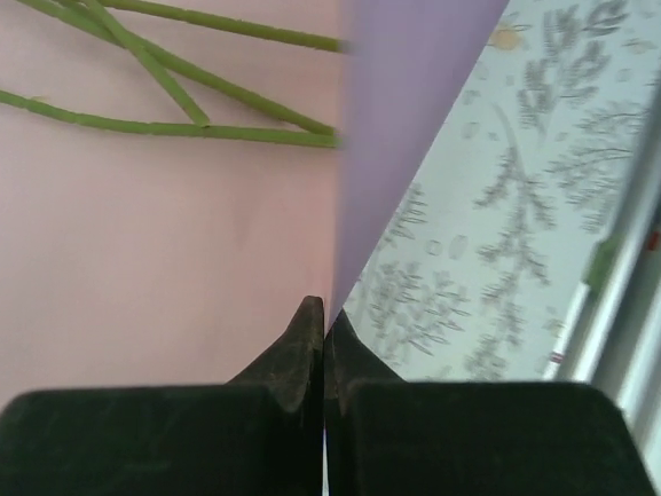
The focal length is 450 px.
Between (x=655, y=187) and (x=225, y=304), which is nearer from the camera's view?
(x=225, y=304)

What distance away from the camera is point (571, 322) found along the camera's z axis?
0.667ft

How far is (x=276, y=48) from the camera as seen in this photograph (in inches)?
8.27

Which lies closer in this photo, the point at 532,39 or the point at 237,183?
the point at 237,183

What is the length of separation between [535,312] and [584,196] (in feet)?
0.198

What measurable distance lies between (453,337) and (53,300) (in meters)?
0.172

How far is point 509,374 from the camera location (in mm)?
196

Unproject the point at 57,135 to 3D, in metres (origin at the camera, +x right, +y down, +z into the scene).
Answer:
(-0.121, -0.050, 0.195)

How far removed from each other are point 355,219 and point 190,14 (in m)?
0.122

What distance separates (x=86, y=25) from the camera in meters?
0.196

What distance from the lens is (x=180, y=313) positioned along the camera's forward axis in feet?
0.618

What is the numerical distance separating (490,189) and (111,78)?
0.593 feet

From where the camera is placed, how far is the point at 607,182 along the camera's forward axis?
21.4 centimetres

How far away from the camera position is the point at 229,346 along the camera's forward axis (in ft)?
0.618

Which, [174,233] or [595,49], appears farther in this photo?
[595,49]

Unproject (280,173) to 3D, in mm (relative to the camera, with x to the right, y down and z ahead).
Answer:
(-23, -33, 201)

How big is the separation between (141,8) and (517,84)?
0.592 feet

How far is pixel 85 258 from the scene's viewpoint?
188 millimetres

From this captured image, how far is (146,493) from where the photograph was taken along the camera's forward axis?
0.029 metres

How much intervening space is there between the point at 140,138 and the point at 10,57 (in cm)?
7.0

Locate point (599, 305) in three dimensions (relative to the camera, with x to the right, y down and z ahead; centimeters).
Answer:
(12.3, 2.6, 20.6)
